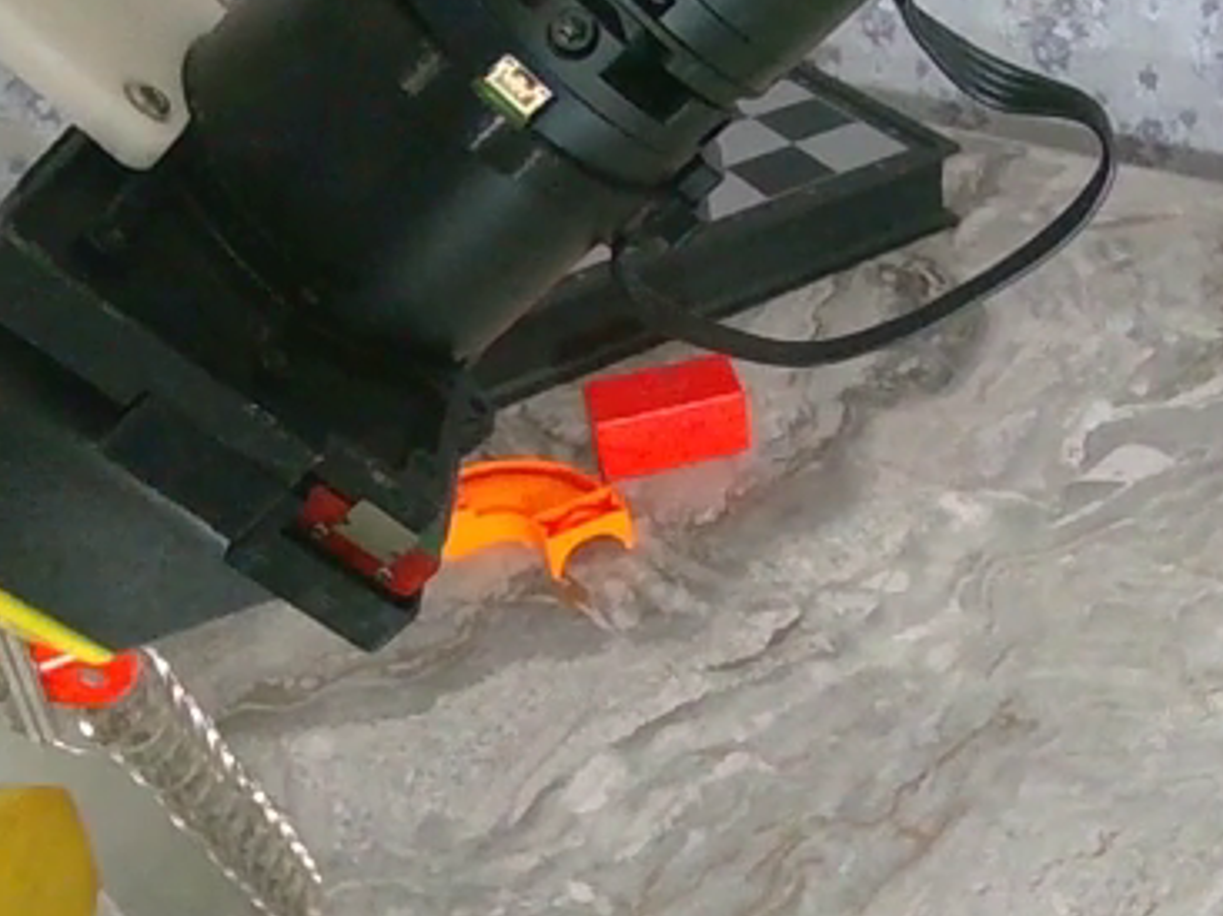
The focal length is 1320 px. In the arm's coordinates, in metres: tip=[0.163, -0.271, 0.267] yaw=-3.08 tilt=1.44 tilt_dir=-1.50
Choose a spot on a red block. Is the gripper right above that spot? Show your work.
Red block: at (666, 416)
Spot straight below the gripper: below the picture
Offset right in the picture ≈ -0.042 m
Offset up in the picture ≈ 0.353 m
Picture right, in the arm's axes = (cos(yaw), sin(yaw)) = (cos(-3.08), sin(-3.08)) = (-0.998, -0.062)
Picture up, in the arm's axes = (-sin(yaw), cos(yaw)) = (0.062, -0.998)
Move = offset right × picture right + offset up × picture up = -0.042 × (-0.998, -0.062) + 0.353 × (0.062, -0.998) = (0.064, -0.350) m
New position = tip + move = (0.163, -0.271) + (0.064, -0.350) = (0.227, -0.621) m
Distance to move = √(0.064² + (-0.350)²) = 0.356 m
Lined up (within 0.02 m)? 0.356 ≥ 0.02, so no
